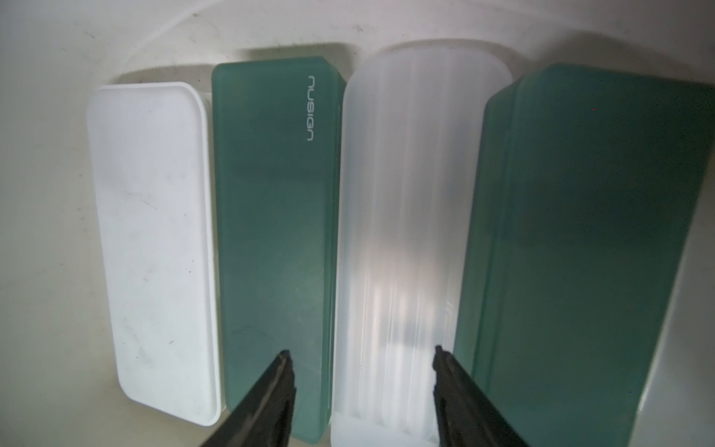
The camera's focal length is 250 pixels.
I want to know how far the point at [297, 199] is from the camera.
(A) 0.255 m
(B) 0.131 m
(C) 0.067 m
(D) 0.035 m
B
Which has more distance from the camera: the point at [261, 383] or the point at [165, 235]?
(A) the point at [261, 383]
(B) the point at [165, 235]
B
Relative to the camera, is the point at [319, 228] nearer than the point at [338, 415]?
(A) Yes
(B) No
A
